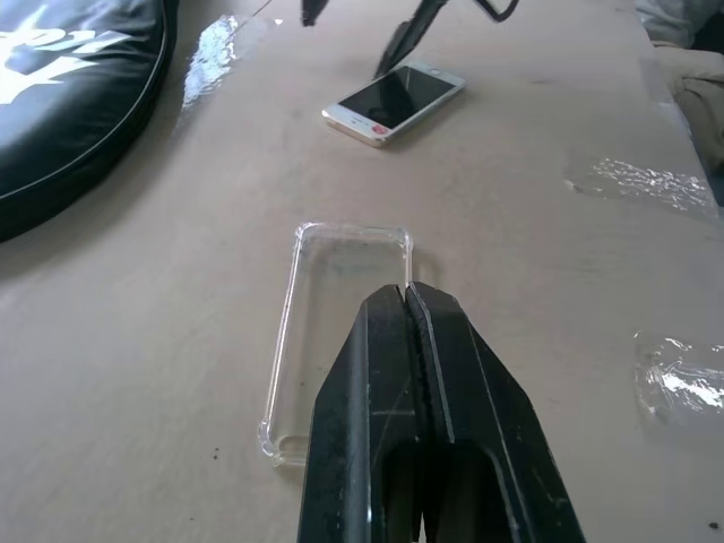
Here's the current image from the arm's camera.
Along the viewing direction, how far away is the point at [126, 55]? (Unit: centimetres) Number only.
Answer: 28.4
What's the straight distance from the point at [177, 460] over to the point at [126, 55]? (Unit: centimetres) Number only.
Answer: 25.9
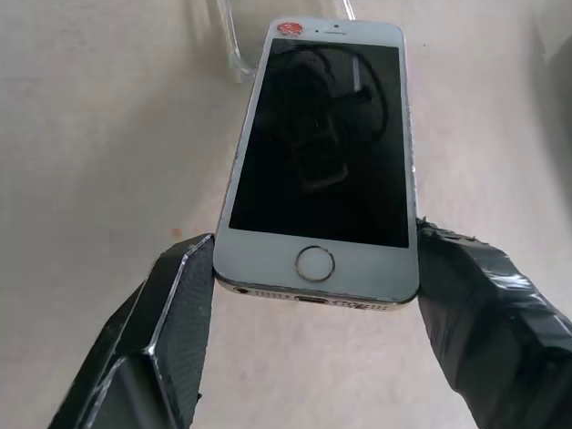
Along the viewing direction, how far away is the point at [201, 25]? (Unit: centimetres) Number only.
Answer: 15.9
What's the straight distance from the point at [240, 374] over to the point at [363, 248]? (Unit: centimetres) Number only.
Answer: 6.4
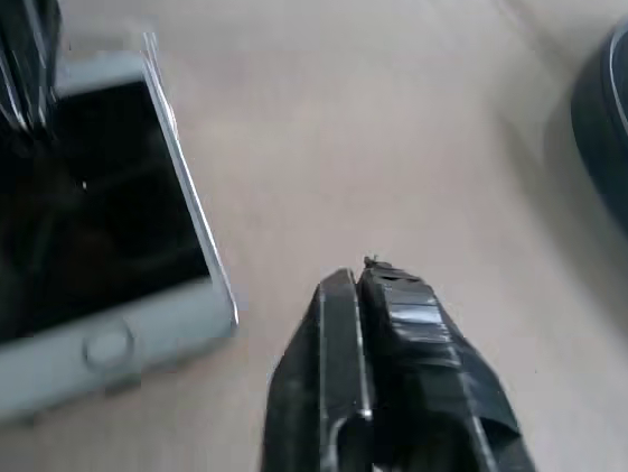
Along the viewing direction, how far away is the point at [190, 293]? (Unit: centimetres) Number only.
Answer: 11.6
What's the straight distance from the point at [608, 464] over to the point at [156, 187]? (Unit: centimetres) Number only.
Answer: 15.3
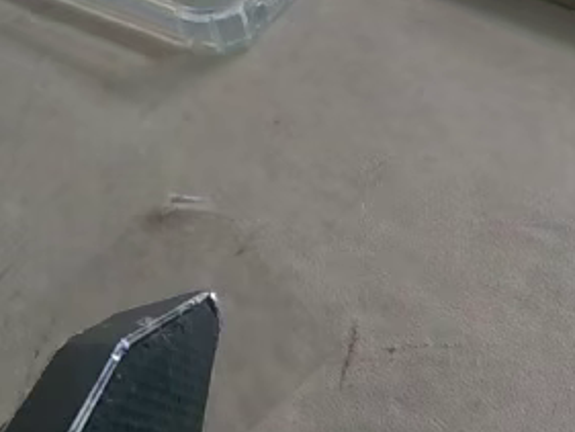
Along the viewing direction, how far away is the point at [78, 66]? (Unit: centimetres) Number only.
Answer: 20.3
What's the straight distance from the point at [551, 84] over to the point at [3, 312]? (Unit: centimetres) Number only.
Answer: 12.2
